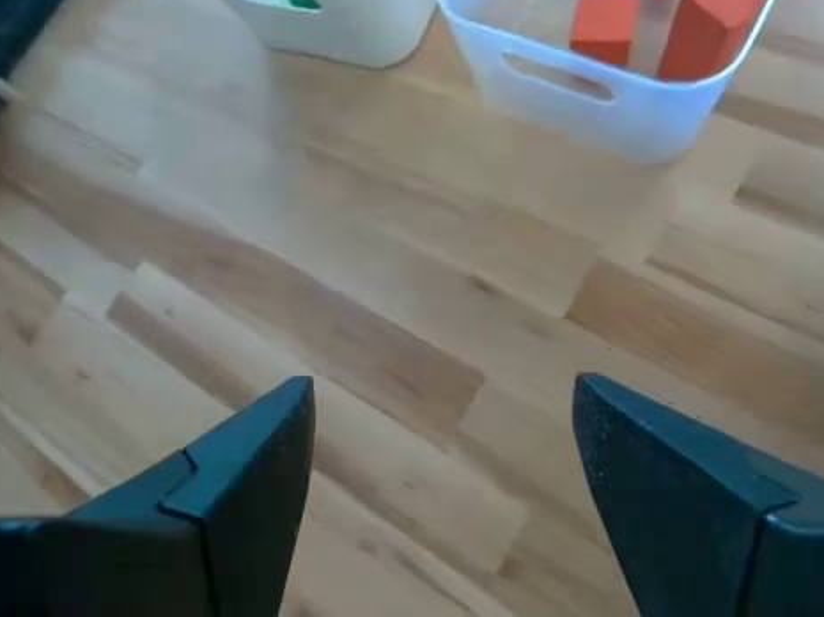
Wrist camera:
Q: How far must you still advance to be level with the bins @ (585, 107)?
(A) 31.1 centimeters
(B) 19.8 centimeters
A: B
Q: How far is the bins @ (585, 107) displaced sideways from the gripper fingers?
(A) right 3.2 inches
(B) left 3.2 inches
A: A
